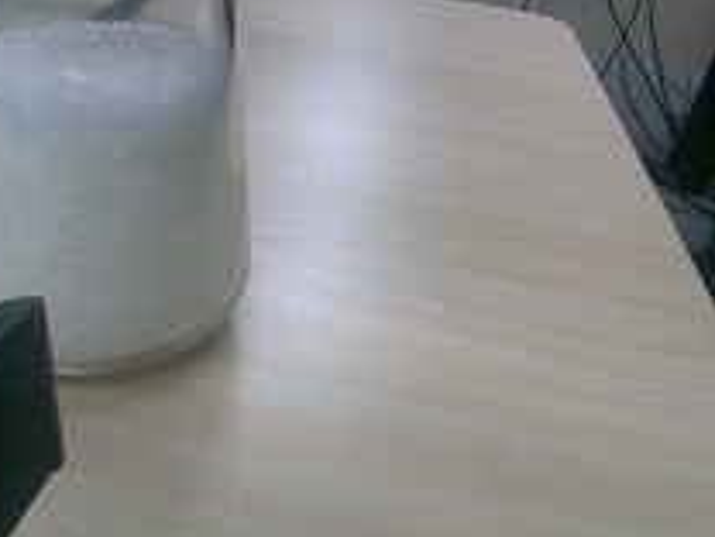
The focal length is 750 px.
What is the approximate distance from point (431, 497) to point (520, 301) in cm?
8.6

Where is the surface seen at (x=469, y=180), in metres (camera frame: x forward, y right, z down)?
(0.301, 0.045, -0.035)

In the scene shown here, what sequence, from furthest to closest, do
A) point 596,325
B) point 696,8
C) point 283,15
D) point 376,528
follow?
point 696,8, point 283,15, point 596,325, point 376,528

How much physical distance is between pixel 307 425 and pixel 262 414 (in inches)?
0.45

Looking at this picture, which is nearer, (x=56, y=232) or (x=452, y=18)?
(x=56, y=232)

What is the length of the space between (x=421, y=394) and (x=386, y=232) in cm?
7.7

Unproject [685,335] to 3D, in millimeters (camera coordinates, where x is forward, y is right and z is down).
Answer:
(237, 103, 21)

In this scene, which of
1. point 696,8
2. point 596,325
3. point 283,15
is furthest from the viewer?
point 696,8

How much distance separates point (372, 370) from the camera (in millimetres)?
206

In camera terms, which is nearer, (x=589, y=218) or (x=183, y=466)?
(x=183, y=466)

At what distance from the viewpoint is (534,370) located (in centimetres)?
21.4

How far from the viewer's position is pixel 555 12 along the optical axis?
4.983ft

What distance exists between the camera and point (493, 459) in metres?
0.186

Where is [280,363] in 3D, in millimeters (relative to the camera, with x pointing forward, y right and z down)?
(202, -21, 26)

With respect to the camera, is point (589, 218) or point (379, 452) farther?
point (589, 218)

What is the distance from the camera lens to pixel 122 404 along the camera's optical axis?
0.185 metres

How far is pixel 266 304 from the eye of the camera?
0.222 meters

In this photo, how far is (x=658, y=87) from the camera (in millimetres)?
1580

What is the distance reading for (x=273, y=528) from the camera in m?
0.162

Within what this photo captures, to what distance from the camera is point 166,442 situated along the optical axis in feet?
0.579

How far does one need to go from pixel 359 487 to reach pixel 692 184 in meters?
1.351

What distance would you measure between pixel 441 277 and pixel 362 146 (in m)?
0.091

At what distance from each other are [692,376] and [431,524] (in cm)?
10.1
